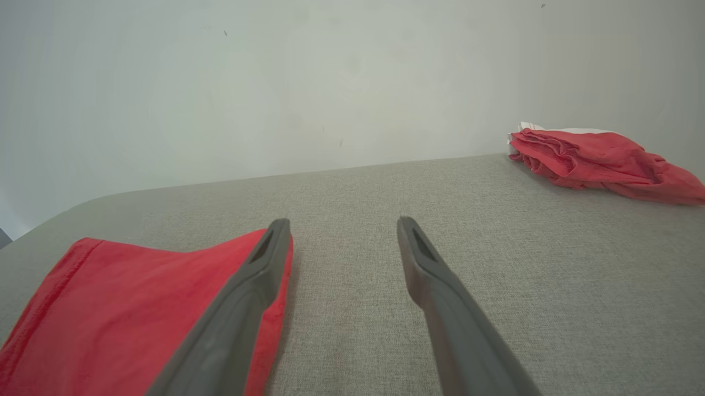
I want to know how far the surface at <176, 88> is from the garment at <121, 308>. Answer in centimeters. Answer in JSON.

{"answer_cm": 56.7}

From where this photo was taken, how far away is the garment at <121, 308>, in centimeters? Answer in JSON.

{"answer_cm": 19.2}

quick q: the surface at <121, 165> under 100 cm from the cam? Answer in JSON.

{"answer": true}

